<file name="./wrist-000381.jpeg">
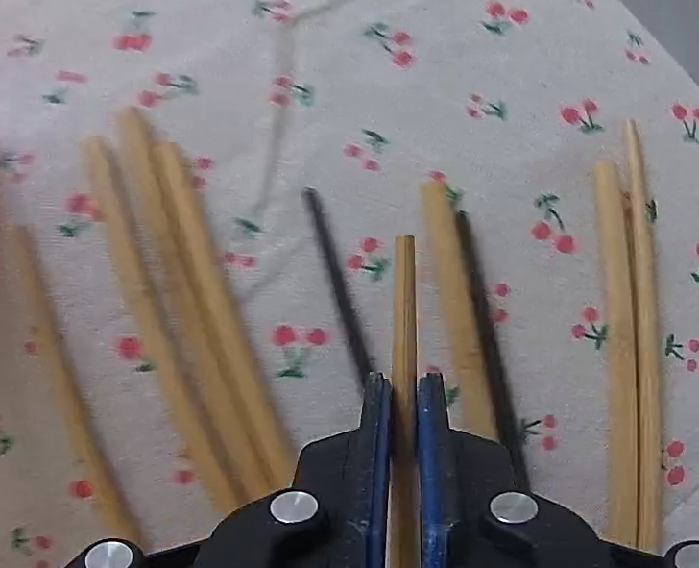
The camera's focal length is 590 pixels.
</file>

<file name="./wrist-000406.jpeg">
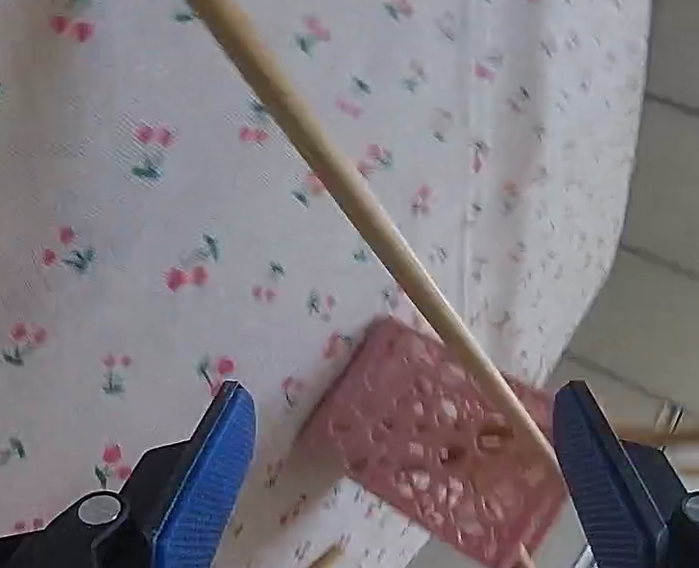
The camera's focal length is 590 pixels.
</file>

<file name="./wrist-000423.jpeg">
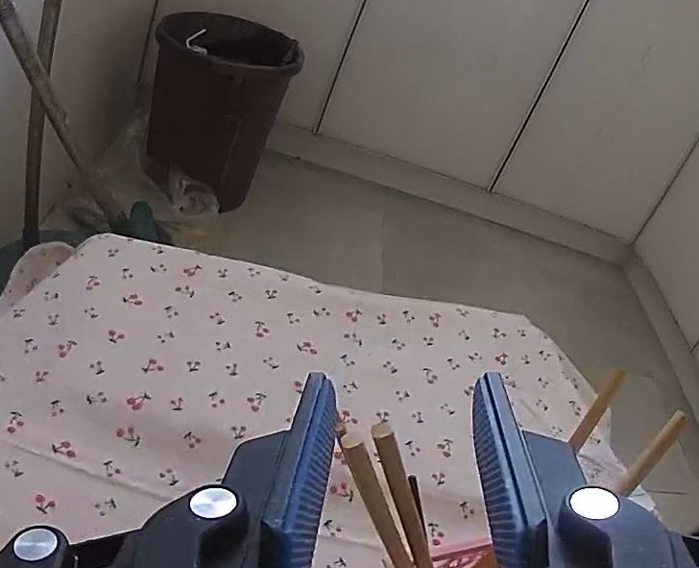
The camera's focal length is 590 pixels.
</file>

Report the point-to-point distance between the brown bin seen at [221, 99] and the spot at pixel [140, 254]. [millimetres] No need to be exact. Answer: 439mm
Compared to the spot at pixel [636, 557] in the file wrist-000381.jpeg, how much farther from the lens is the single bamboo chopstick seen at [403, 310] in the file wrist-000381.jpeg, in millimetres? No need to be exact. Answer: 75mm
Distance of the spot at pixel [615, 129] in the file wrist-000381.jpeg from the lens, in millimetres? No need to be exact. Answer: 177mm
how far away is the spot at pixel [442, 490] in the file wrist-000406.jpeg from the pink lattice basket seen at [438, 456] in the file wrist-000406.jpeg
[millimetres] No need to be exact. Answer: 13mm
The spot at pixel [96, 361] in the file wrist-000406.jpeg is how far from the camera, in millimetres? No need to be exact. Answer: 143mm
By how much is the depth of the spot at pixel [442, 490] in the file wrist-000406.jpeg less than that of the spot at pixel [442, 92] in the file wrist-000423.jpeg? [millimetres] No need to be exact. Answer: 943mm
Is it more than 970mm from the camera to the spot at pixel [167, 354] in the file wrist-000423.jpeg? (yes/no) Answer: no
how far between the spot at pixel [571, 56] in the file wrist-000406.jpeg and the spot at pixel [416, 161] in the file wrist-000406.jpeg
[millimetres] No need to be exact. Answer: 126mm
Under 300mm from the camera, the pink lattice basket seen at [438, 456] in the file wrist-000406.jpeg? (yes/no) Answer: yes
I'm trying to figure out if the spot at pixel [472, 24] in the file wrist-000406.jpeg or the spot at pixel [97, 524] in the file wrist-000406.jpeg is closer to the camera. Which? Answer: the spot at pixel [97, 524] in the file wrist-000406.jpeg
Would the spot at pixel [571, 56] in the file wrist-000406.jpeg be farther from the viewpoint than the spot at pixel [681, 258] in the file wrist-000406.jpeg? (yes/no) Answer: no
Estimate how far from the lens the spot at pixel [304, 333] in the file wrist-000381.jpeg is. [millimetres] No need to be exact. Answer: 159mm
